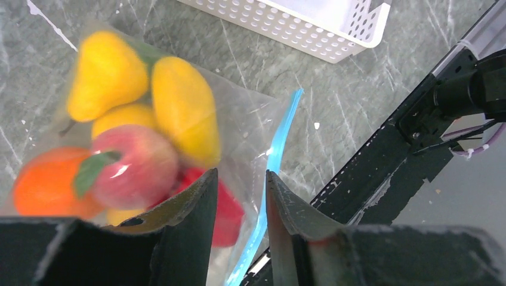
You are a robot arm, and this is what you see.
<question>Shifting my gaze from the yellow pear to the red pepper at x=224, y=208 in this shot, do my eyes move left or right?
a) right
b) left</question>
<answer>a) right</answer>
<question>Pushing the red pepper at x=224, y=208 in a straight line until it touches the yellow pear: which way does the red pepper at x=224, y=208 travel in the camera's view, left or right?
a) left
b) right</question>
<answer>a) left</answer>
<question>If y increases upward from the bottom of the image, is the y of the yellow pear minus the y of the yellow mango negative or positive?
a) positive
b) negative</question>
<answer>a) positive</answer>
